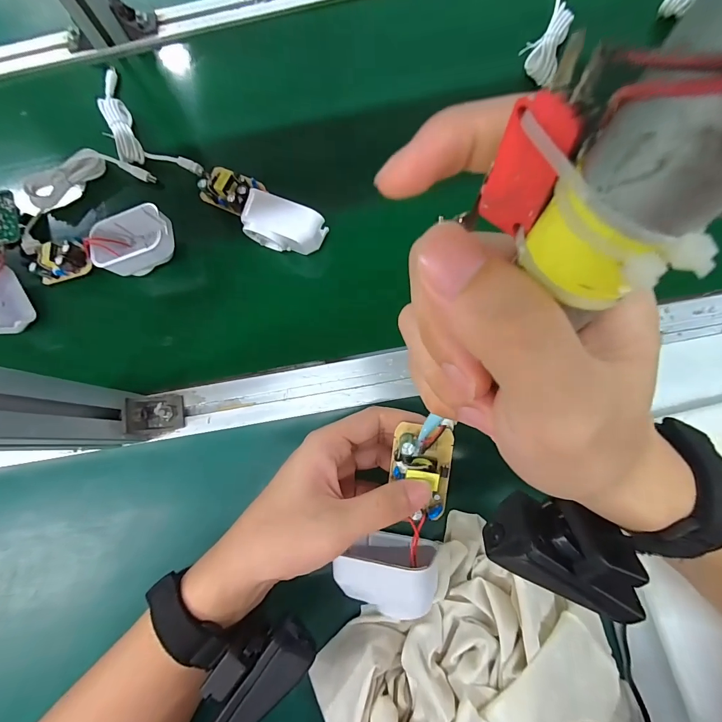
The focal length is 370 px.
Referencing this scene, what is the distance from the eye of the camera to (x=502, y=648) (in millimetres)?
224

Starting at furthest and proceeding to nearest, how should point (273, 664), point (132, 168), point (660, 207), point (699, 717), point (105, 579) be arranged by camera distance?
point (132, 168) → point (105, 579) → point (699, 717) → point (273, 664) → point (660, 207)

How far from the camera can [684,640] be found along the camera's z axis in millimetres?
236

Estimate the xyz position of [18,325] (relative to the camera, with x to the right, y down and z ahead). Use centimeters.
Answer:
(-31.5, -3.3, 34.3)

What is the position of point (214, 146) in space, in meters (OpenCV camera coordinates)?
(-0.219, -0.320, 0.556)

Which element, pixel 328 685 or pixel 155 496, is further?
pixel 155 496

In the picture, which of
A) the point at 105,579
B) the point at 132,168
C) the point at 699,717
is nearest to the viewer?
the point at 699,717

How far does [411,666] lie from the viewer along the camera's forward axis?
226 mm

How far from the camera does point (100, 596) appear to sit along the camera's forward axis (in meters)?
0.30

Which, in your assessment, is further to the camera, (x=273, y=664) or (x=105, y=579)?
(x=105, y=579)

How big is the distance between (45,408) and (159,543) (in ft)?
0.50

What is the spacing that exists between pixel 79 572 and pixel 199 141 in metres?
0.55

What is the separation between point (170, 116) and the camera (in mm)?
503

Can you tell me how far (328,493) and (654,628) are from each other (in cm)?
23.5

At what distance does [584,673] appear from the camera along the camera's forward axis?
0.22 m

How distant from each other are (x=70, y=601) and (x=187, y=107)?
22.84 inches

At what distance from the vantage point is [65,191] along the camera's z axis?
377mm

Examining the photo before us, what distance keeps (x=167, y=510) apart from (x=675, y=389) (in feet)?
1.40

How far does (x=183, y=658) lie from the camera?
8.13 inches

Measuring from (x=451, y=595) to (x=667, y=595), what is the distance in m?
0.14

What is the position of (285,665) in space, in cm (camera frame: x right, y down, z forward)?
(-4.2, 17.0, 20.8)

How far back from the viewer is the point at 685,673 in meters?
0.23

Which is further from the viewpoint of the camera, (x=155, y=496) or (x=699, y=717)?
(x=155, y=496)
